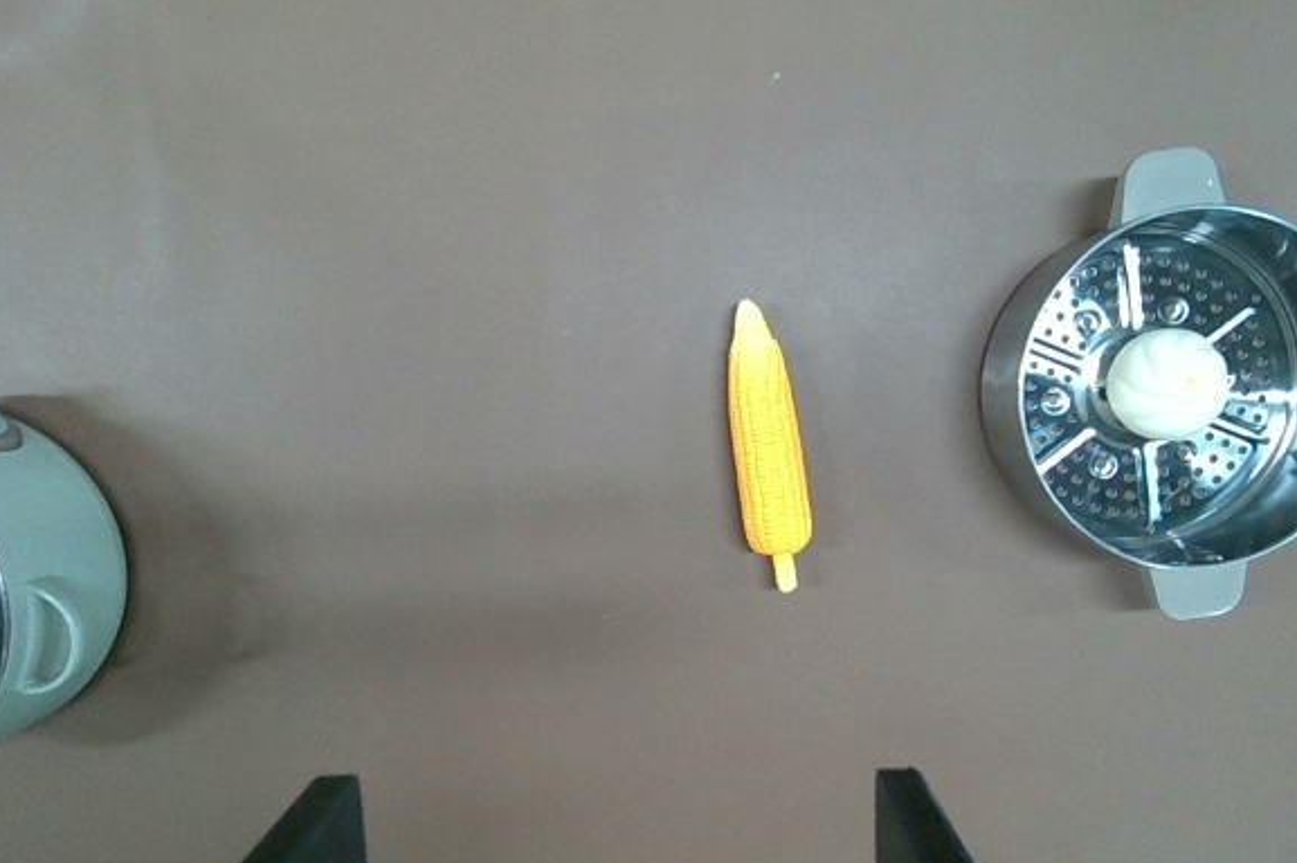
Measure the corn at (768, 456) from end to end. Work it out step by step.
Actual size ≈ 21.2 cm
Endpoints: (746, 299), (787, 591)
Apparent size = √((787 - 746)² + (591 - 299)²) = 295 px
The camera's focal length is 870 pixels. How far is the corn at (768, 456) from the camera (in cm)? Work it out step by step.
Distance = focal length × actual size / apparent size = 870 × 21.2 / 295 = 62.5 cm
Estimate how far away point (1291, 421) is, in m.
0.615
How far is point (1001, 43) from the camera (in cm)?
60.5
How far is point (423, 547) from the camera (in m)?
0.655
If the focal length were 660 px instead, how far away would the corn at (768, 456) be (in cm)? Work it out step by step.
Distance = focal length × actual size / apparent size = 660 × 21.2 / 295 = 47.4 cm
